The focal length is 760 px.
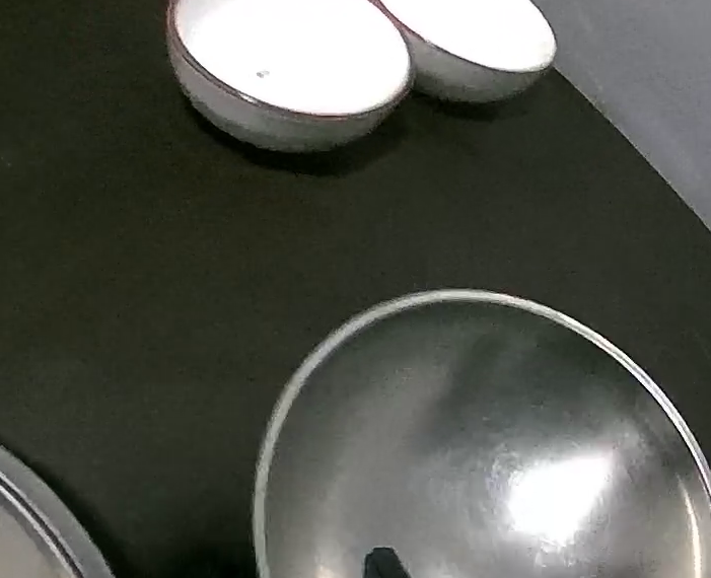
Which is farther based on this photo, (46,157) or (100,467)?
(46,157)

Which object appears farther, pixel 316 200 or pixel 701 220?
pixel 701 220

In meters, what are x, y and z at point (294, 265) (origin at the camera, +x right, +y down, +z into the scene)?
(-0.019, -0.008, 0.244)

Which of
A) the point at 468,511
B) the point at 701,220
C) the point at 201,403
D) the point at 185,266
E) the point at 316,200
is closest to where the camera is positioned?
the point at 468,511

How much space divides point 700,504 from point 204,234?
168 mm

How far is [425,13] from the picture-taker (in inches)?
12.23

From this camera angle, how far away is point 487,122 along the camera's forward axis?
0.321 metres

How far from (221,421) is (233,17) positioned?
0.150 m

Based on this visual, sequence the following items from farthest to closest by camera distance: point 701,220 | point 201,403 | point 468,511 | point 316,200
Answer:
point 701,220
point 316,200
point 201,403
point 468,511

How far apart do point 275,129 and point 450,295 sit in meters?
0.097

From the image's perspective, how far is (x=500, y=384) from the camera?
0.184 meters

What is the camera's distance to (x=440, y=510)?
0.576 feet

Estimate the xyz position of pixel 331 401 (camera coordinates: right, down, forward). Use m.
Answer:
(-0.005, 0.024, 0.163)

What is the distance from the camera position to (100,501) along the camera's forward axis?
7.14 inches

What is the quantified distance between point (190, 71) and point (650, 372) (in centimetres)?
19.7

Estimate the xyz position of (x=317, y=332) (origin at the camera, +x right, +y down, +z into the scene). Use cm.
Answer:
(-1.1, 1.3, 23.2)

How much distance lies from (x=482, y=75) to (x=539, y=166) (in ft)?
0.169

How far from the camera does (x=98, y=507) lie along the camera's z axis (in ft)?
0.591

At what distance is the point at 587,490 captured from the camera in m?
0.184

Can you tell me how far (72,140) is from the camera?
0.799ft

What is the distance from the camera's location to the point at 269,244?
0.245 metres

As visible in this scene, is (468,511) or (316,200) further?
(316,200)

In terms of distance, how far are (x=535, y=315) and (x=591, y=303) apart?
10.6cm
